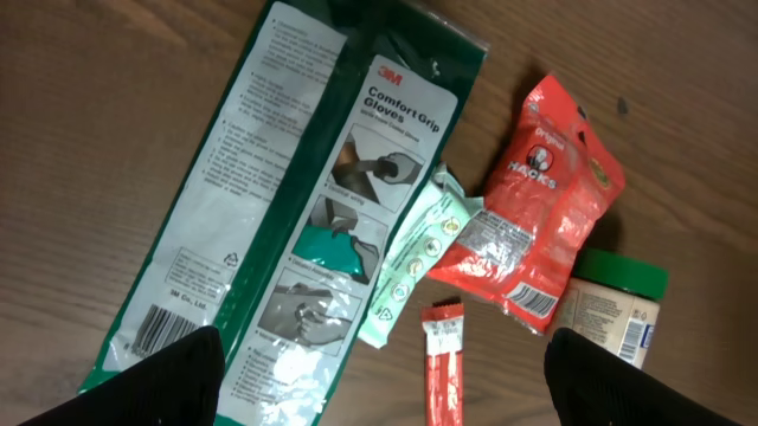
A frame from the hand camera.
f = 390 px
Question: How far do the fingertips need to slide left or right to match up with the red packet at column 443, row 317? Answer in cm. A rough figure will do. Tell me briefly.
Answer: Should be 5 centimetres right.

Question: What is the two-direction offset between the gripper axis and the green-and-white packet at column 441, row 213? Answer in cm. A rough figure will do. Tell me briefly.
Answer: Shift 4 centimetres right and 4 centimetres down.

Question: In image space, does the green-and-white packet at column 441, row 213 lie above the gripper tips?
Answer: Yes.

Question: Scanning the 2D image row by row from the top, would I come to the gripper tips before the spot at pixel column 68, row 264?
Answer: No.

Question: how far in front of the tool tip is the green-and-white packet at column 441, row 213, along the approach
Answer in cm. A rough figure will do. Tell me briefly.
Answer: About 16 centimetres along the axis.

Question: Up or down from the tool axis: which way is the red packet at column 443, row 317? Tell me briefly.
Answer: The gripper should go down.

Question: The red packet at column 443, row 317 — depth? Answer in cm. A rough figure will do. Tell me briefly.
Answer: Maybe 28 centimetres.

